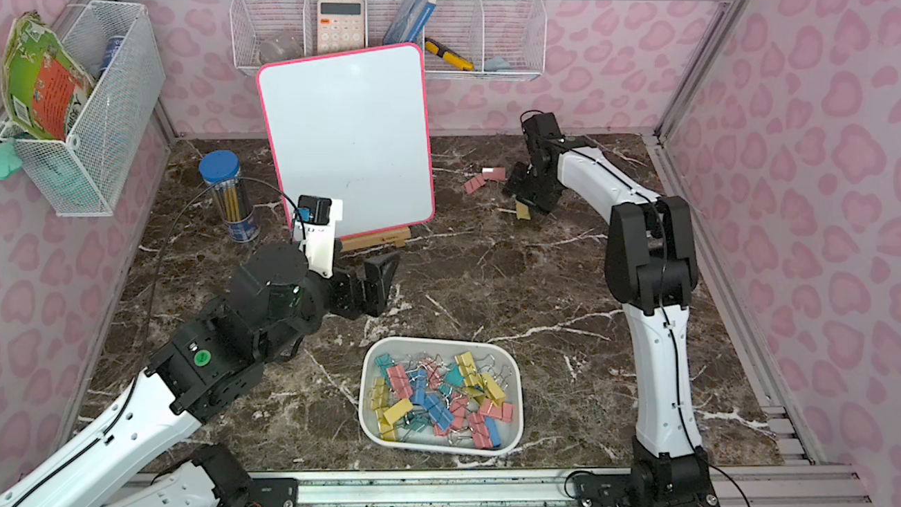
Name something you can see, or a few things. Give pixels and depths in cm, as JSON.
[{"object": "blue binder clip", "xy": [437, 410], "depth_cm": 78.9}, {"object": "blue lid pencil tube", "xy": [221, 169], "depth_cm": 90.7}]
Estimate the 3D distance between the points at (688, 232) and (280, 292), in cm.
49.6
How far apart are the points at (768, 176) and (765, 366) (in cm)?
34.2
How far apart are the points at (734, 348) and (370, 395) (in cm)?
63.7
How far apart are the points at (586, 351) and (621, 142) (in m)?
0.54
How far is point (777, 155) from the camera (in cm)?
93.0
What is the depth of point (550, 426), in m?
0.82
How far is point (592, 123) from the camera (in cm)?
125.4
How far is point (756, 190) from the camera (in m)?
0.99
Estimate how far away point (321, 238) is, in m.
0.59
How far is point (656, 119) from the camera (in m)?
1.26
